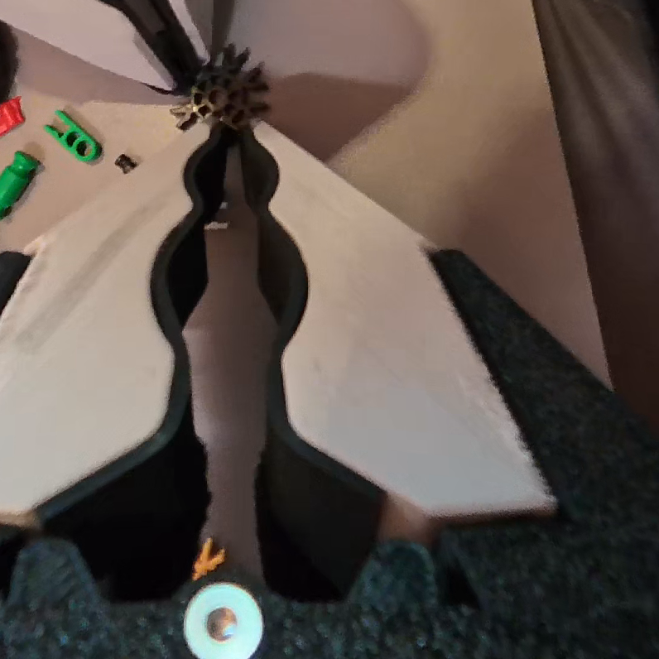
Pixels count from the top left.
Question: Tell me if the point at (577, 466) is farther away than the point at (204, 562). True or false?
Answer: false

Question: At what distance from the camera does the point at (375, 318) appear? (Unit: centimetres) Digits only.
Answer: 8.8

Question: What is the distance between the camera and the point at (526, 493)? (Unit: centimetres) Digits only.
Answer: 7.2

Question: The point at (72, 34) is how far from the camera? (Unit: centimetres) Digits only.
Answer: 11.3

